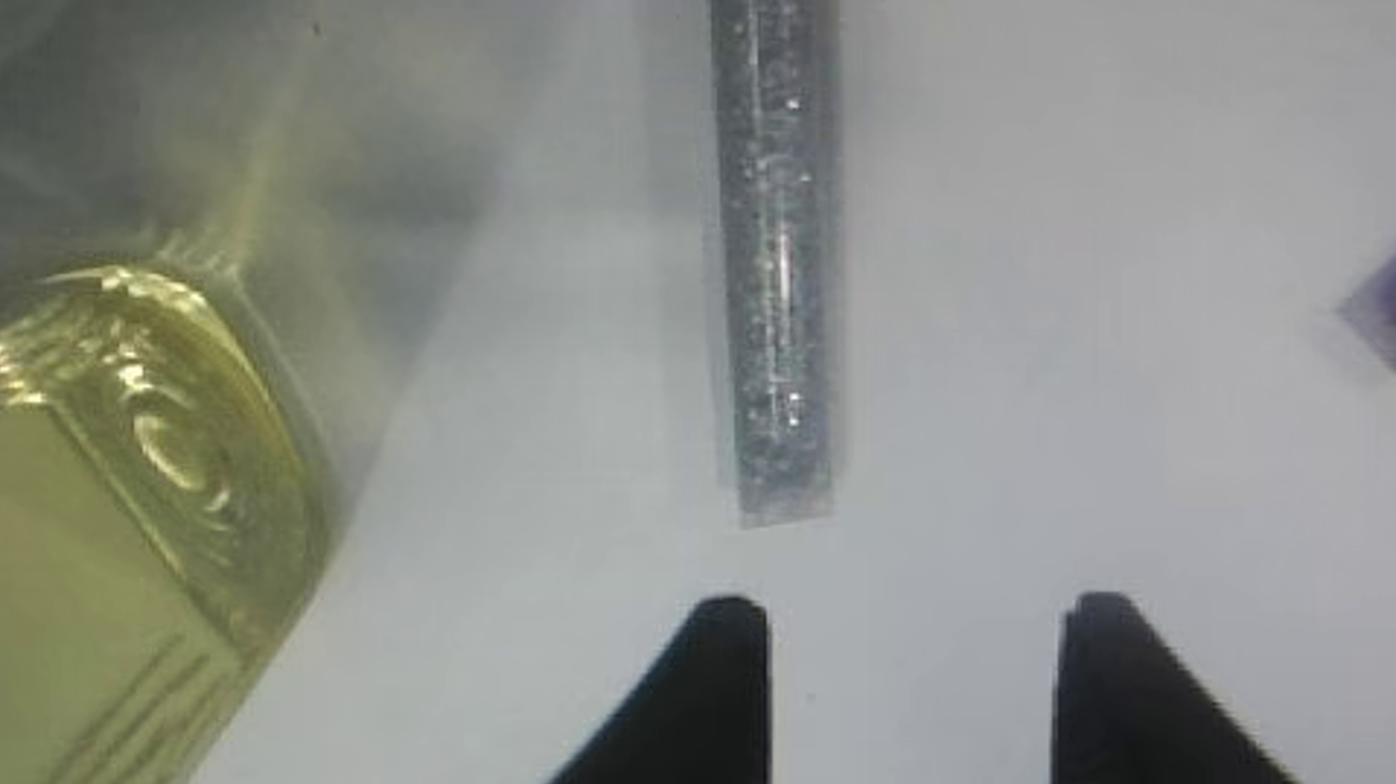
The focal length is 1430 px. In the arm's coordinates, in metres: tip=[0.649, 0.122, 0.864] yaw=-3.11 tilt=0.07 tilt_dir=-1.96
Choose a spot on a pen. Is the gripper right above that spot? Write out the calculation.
Pen: pixel (765, 193)
Spot straight below the gripper: (887, 345)
Offset right in the picture ≈ -0.017 m
Offset up in the picture ≈ 0.023 m
Picture right, in the arm's axes = (cos(yaw), sin(yaw)) = (cos(-3.11), sin(-3.11)) = (-1.000, -0.032)
Picture up, in the arm's axes = (-sin(yaw), cos(yaw)) = (0.032, -1.000)
Move = offset right × picture right + offset up × picture up = -0.017 × (-1.000, -0.032) + 0.023 × (0.032, -1.000) = (0.018, -0.022) m
New position = tip + move = (0.649, 0.122) + (0.018, -0.022) = (0.667, 0.100) m
Distance to move = √(0.018² + (-0.022)²) = 0.028 m
Lined up (within 0.02 m)? 0.028 ≥ 0.02, so no
